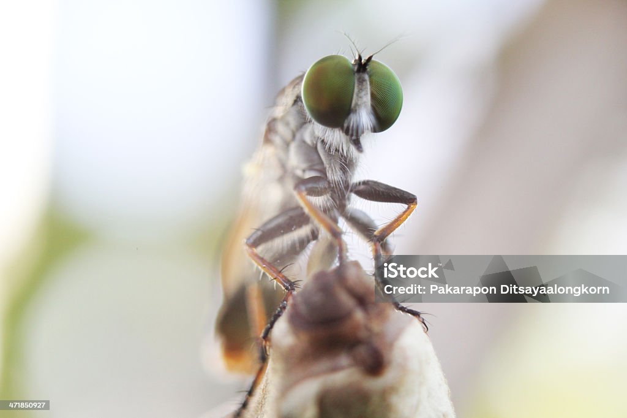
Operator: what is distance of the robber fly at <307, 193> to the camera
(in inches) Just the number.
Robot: 0.8
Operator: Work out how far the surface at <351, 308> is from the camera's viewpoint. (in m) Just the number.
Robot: 0.015
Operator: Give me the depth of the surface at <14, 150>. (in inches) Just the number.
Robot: 1.1
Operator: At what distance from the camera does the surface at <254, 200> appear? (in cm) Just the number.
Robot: 2.7
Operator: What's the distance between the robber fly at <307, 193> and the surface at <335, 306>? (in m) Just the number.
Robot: 0.007
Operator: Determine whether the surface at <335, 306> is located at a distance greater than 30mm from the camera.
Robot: No.
